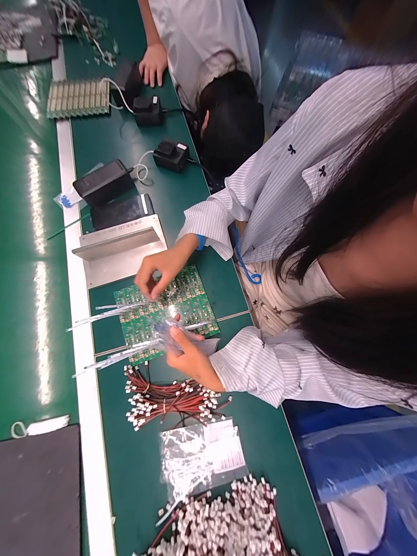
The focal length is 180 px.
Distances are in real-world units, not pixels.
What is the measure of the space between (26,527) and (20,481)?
0.066 metres

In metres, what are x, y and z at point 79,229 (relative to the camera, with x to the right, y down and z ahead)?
(-0.327, -0.123, 0.442)

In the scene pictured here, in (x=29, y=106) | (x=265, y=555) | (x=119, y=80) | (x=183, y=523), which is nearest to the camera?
(x=265, y=555)

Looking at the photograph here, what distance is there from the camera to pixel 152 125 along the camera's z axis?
521mm

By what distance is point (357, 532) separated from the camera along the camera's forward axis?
1.810 feet

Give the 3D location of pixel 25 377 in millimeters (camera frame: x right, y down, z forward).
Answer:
(-1398, 760, 1338)

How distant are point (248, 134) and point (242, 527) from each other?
866 mm

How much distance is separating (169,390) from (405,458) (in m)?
0.623

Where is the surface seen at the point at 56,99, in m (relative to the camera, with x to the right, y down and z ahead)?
(-0.463, -0.544, 0.533)

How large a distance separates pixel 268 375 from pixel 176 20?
81.3cm

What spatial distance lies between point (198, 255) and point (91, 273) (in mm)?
249

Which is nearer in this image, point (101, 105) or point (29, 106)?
point (101, 105)

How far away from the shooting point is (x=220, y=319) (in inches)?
15.44

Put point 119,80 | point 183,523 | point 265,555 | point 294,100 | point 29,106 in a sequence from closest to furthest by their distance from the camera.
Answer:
point 265,555 → point 183,523 → point 119,80 → point 294,100 → point 29,106

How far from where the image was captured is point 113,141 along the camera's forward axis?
547 millimetres

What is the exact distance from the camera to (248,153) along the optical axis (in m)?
0.576

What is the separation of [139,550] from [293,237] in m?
0.553

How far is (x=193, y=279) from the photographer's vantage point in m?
0.410

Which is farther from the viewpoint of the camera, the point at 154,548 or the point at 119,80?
the point at 119,80

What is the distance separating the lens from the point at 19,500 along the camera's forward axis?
1.004ft

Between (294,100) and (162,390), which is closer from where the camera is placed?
(162,390)

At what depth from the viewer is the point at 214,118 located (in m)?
0.500

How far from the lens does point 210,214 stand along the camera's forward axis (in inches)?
14.89
